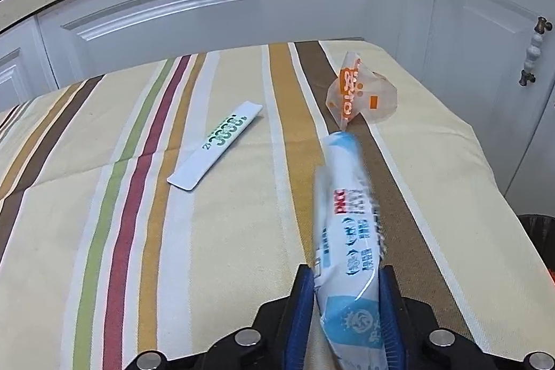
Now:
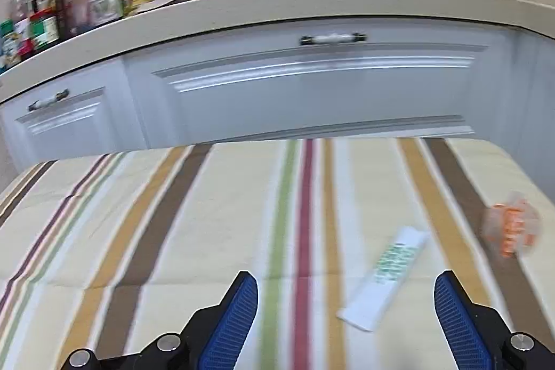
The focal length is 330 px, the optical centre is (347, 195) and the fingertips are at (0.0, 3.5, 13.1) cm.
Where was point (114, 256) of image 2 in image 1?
[11, 175]
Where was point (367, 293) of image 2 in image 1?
[193, 158]
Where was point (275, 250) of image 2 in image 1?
[130, 140]
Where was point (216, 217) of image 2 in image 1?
[91, 125]
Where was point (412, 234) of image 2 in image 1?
[248, 107]
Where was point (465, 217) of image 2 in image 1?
[313, 94]
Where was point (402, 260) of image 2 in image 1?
[232, 128]
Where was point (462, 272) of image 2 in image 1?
[300, 138]
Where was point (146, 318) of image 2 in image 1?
[23, 214]
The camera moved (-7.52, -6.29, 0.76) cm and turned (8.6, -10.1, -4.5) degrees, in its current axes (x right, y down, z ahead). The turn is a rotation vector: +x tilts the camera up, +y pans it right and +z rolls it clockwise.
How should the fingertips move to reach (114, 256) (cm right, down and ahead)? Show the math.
Same point in image 1: (11, 175)
Lens distortion: too large to triangulate
Estimated depth ≈ 23.1 cm
Right of the camera ≈ -20.3 cm
Down from the camera ≈ 5.3 cm
From the fingertips = (right, down, depth) - fingertips = (-20.3, 5.3, 23.1) - (0.0, 3.5, 13.1) = (-20.3, 1.8, 10.0) cm
Between the fingers? no
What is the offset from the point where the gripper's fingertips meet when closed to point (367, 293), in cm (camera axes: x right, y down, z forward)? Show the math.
Same point in image 1: (193, 158)
Lens distortion: too large to triangulate
Estimated depth ≈ 20.7 cm
Right of the camera ≈ 1.3 cm
Down from the camera ≈ 6.4 cm
From the fingertips = (right, down, depth) - fingertips = (1.3, 6.4, 20.7) - (0.0, 3.5, 13.1) = (1.3, 2.9, 7.6) cm
Between the fingers? no
